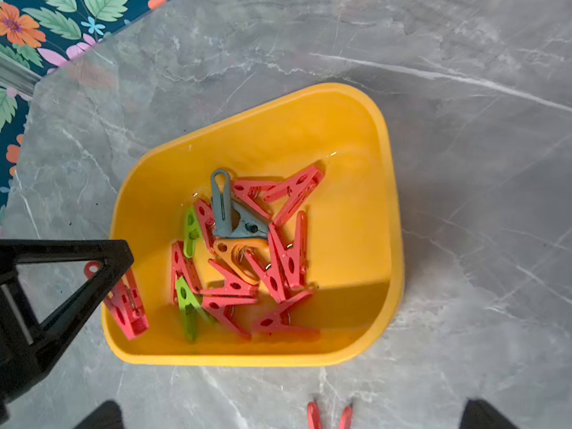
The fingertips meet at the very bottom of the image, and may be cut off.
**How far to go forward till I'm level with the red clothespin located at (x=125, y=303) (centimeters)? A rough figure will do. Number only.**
12

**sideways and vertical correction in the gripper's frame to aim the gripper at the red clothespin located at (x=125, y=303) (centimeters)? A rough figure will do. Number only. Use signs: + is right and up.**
(-11, -6)

